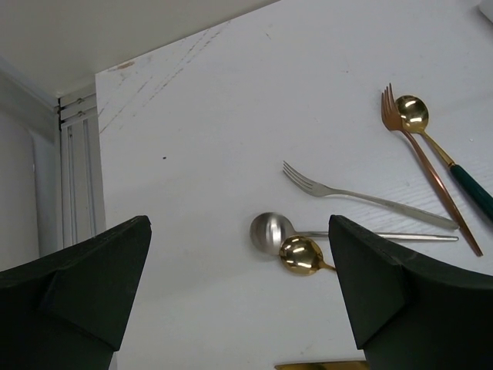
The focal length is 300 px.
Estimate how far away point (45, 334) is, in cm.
7.5
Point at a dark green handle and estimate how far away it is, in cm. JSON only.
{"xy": [480, 196], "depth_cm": 30.6}
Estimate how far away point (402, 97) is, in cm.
35.8
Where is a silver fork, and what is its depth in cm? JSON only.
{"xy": [310, 186], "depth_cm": 35.4}
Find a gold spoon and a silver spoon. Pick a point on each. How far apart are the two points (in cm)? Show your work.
Gold spoon: pixel (300, 253), depth ≈ 30.8 cm
Silver spoon: pixel (271, 227), depth ≈ 32.5 cm
Gap in the image plane ≈ 3.8 cm
Depth gap = 32.5 - 30.8 = 1.7 cm
Distance = √(gap in the image plane² + depth gap²) = √(3.8² + 1.7²) = 4.2 cm
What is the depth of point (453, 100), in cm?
35.9
